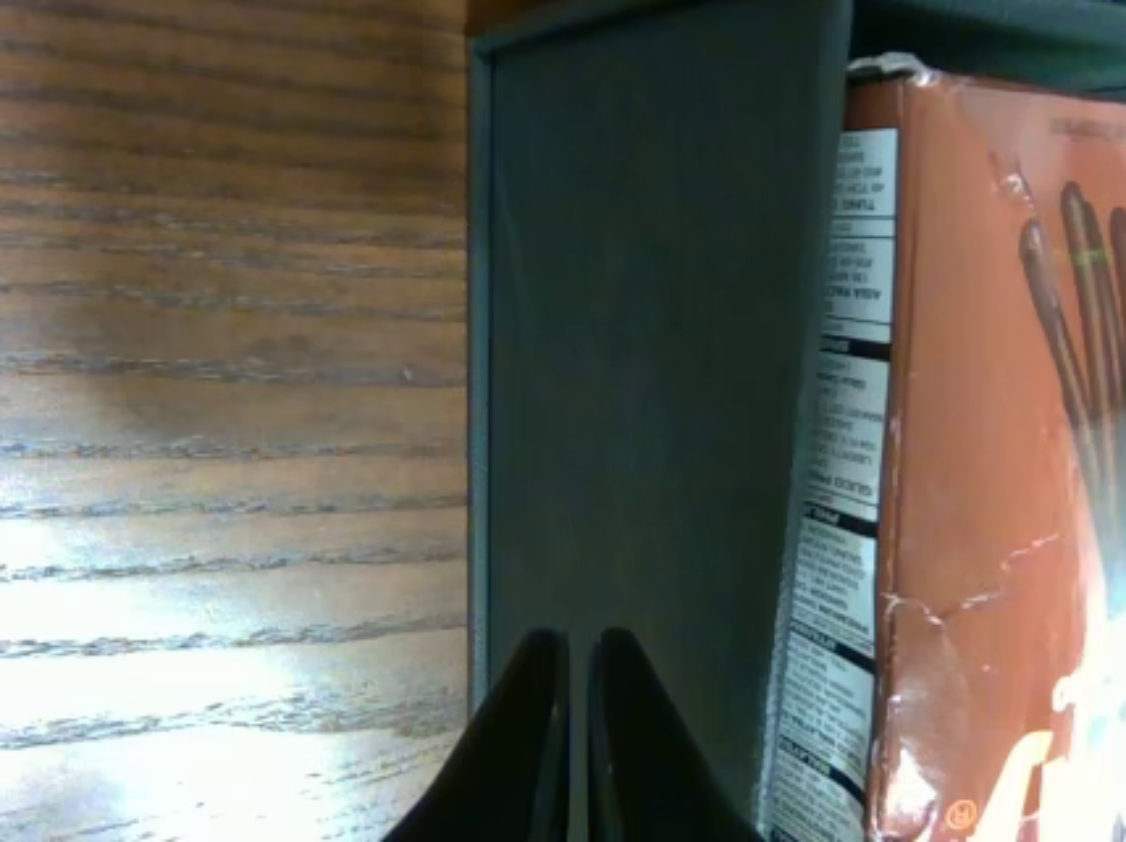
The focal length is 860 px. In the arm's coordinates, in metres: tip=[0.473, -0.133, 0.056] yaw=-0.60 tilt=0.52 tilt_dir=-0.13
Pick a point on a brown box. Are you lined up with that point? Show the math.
Brown box: at (1043, 240)
Where the gripper would land: (400, 487)
Offset right in the picture ≈ 0.038 m
Offset up in the picture ≈ 0.049 m
Picture right, in the arm's axes = (cos(yaw), sin(yaw)) = (cos(-0.60), sin(-0.60)) = (0.825, -0.565)
Picture up, in the arm's axes = (-sin(yaw), cos(yaw)) = (0.565, 0.825)
Move = offset right × picture right + offset up × picture up = 0.038 × (0.825, -0.565) + 0.049 × (0.565, 0.825) = (0.059, 0.019) m
New position = tip + move = (0.473, -0.133) + (0.059, 0.019) = (0.532, -0.114) m
Length of the move = √(0.059² + 0.019²) = 0.062 m
Lined up (within 0.02 m)? 0.062 ≥ 0.02, so no
